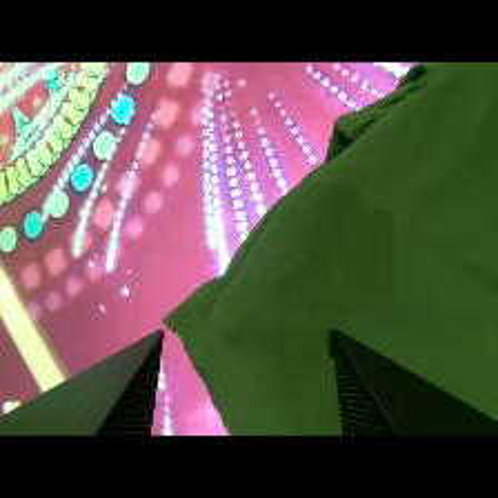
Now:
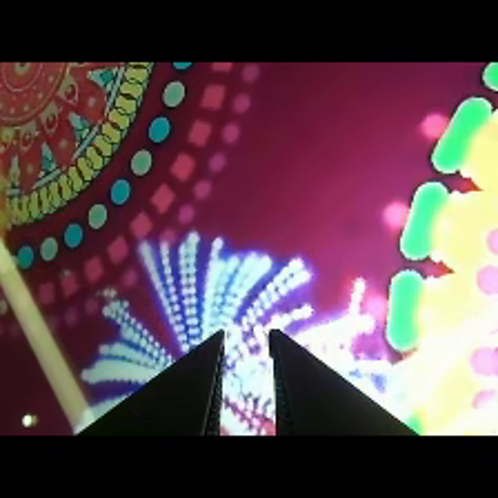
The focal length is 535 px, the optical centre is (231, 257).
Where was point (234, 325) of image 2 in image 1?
hidden
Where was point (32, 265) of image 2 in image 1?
out of view
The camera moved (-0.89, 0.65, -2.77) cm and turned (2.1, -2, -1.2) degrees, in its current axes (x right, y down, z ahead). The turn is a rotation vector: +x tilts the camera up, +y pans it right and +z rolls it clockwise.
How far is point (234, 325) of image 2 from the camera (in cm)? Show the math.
In image 1: hidden, so can't triangulate
Depth ≈ 38.9 cm
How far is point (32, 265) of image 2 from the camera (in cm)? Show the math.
In image 1: out of view, so can't triangulate
Depth ≈ 52.2 cm
